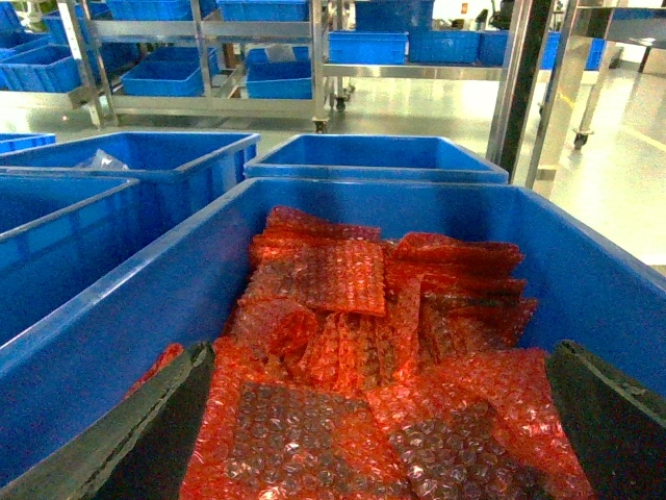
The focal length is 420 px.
Along the gripper's forward direction, how far do the fingertips have left to the large blue crate at column 73, row 365?
A. 3.0 in
B. 1.3 in
C. 4.6 in
D. 2.0 in
A
Is the large blue crate at column 73, row 365 left or right of the robot hand?
A. left
B. right
A
